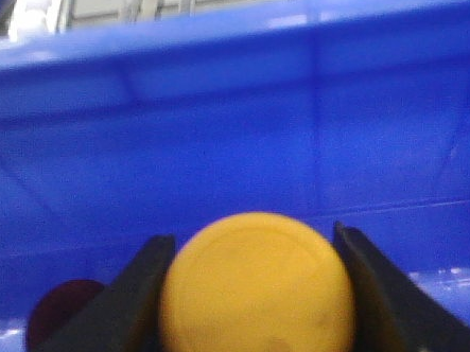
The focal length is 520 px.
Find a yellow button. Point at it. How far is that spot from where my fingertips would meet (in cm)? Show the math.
Where the fingertips would meet: pixel (254, 269), depth ≈ 11.7 cm
Yellow button: pixel (258, 312), depth ≈ 9.5 cm
Forward = object depth - fingertip depth = 9.5 - 11.7 = -2.2 cm
Right of the fingertips ≈ 0.1 cm
Down from the fingertips ≈ 0.2 cm
Straight-line distance = sqrt(forward^2 + right^2 + down^2) = sqrt((-2.2)^2 + 0.1^2 + 0.2^2) = 2.2 cm
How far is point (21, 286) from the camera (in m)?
0.29
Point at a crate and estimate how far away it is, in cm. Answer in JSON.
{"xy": [413, 112], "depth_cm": 20.9}
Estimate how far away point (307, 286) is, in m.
0.10
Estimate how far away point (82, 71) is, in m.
0.18
